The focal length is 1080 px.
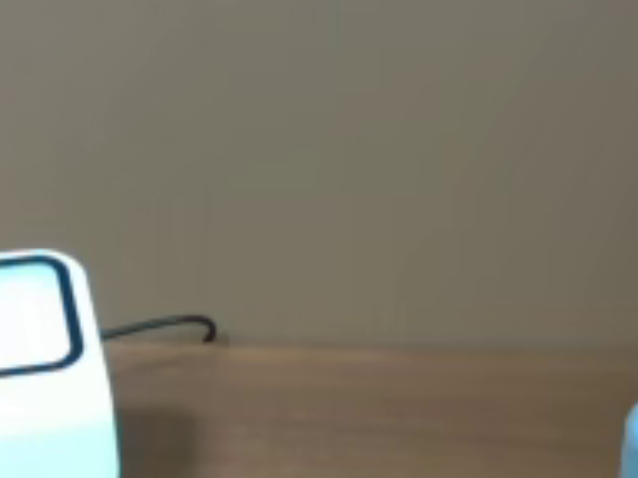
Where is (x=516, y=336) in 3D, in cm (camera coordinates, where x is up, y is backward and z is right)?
(-5.7, -62.4, 11.1)

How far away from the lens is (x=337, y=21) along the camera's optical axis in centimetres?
57.4

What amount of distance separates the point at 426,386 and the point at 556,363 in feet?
0.256

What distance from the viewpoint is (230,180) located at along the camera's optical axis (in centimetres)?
60.7

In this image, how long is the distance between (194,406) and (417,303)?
0.146 m

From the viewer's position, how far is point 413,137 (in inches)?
23.26

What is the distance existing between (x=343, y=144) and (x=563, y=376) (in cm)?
17.2

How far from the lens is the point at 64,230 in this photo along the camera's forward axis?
624mm

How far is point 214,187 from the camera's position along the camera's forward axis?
0.608m

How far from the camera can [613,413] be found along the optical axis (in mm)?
550

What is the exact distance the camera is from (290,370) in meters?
0.598

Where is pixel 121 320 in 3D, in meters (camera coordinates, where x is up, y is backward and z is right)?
(-0.049, -0.641, -0.120)

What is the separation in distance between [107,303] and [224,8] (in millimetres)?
186

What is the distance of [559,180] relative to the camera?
23.37 inches

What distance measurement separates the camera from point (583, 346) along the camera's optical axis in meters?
0.624

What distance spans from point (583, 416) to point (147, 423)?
219 mm

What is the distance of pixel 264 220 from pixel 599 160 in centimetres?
18.1

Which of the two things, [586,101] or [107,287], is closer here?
[586,101]

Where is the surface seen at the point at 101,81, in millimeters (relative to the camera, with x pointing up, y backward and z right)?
(85, -593, -120)
